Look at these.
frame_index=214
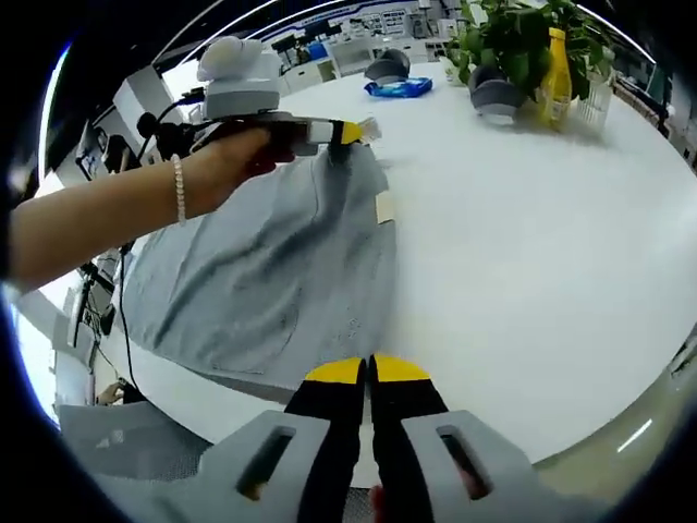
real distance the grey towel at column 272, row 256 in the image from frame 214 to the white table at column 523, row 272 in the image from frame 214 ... 0.259 m
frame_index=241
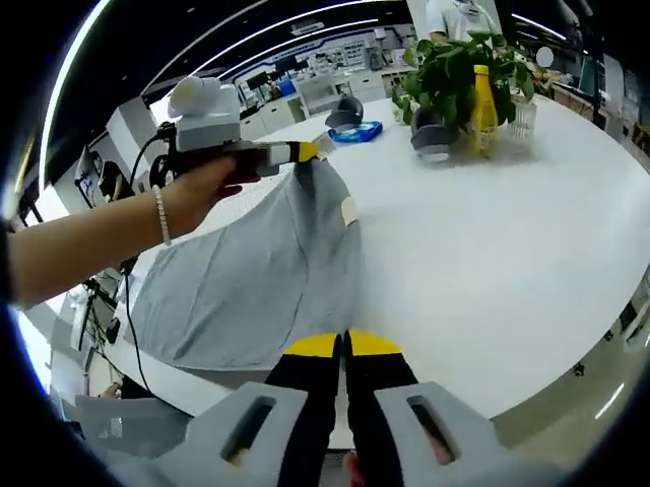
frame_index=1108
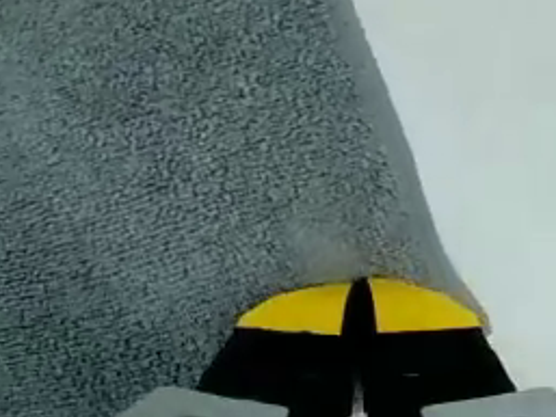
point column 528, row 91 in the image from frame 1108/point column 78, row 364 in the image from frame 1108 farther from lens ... point column 528, row 91 in the image from frame 1108
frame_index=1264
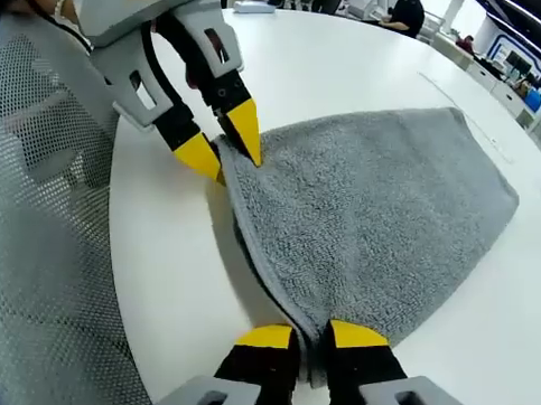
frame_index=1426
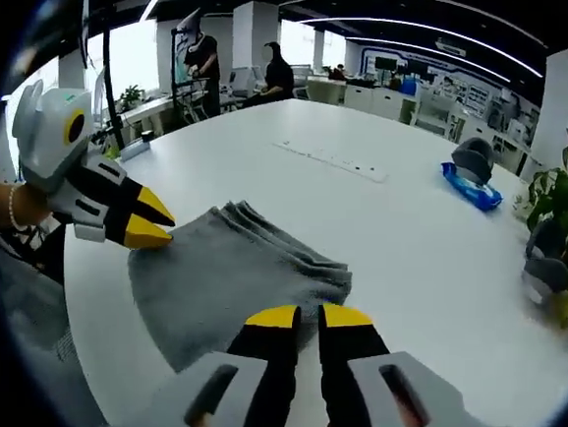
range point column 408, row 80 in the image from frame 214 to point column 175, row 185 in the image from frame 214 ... 0.581 m
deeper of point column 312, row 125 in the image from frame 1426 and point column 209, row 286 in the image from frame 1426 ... point column 312, row 125 in the image from frame 1426
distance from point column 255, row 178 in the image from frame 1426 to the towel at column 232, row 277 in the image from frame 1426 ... 0.231 m
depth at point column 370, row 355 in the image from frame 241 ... 0.084 m
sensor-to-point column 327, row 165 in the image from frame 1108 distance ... 0.119 m
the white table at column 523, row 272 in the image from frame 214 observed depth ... 0.171 m
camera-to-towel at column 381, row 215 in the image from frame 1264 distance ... 0.152 m
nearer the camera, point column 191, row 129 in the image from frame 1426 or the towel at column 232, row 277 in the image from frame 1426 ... the towel at column 232, row 277 in the image from frame 1426
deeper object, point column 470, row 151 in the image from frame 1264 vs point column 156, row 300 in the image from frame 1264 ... point column 470, row 151 in the image from frame 1264
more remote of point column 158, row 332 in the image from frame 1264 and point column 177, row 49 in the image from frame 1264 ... point column 177, row 49 in the image from frame 1264
